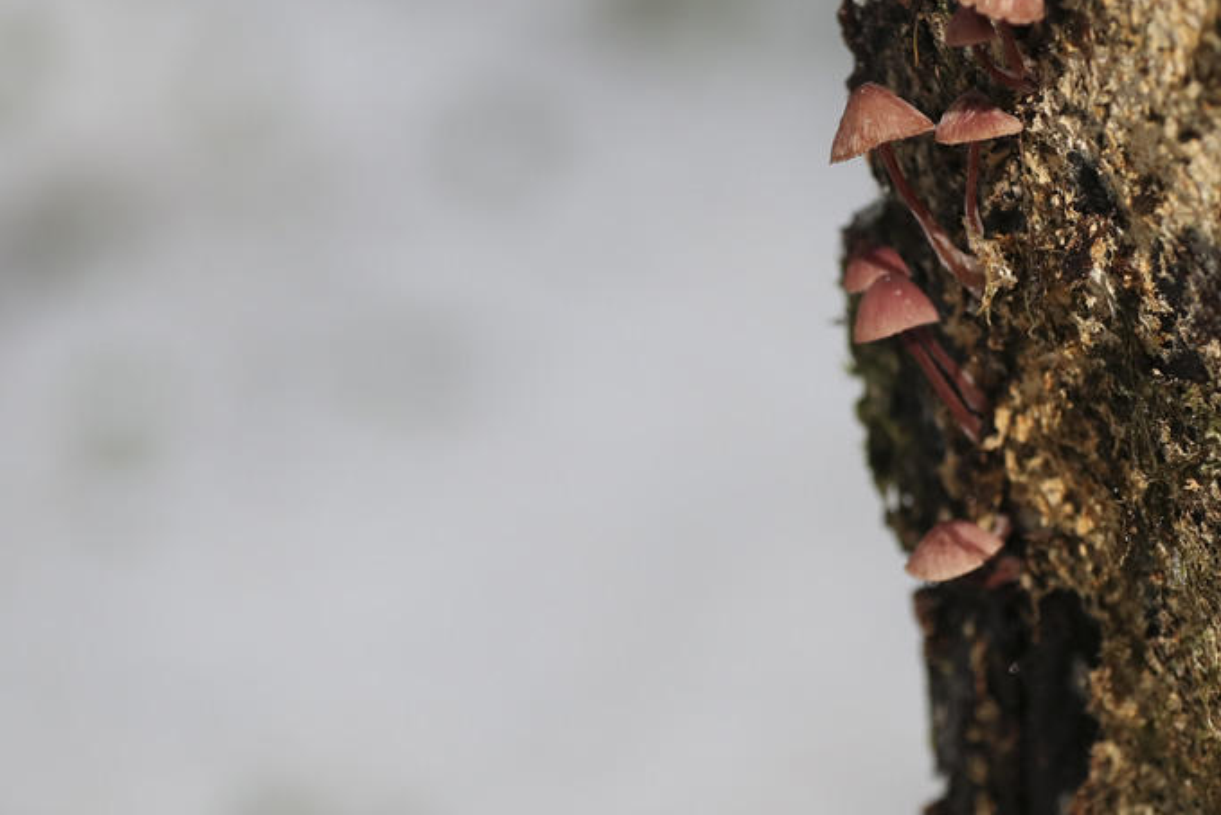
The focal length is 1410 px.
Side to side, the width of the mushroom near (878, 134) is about 1.9 cm.
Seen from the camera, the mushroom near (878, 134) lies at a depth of 24.7 cm.
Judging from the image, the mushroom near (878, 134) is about 4.2 cm long.
